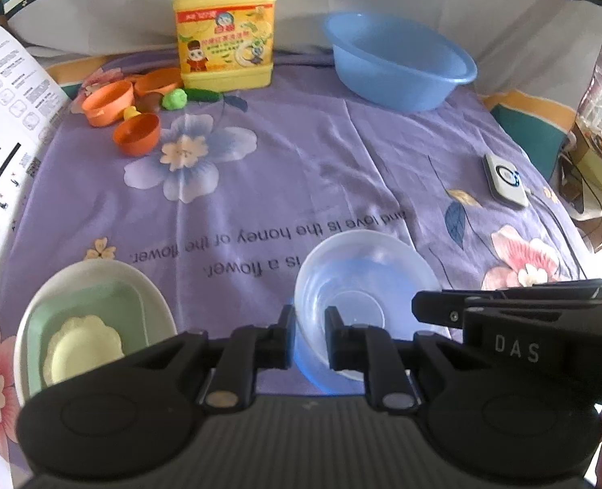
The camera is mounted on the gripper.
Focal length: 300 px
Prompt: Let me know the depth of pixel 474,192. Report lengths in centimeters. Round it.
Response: 34

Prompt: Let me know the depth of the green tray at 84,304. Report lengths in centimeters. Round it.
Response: 22

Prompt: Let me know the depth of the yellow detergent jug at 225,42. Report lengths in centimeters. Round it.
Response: 35

